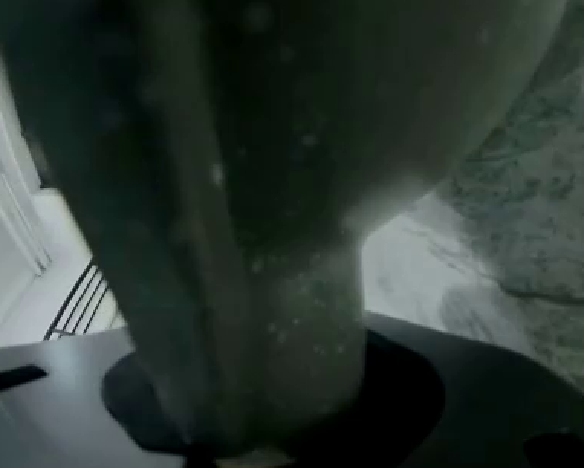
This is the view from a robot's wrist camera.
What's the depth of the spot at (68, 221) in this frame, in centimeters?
About 272.2 cm.
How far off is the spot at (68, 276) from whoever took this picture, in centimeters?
About 281.8 cm.
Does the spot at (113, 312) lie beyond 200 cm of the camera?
Yes.
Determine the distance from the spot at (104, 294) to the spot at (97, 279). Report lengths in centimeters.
About 40.8 cm.
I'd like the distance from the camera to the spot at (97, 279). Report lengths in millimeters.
About 2886 mm.
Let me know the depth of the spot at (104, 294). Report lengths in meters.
About 2.707 m.
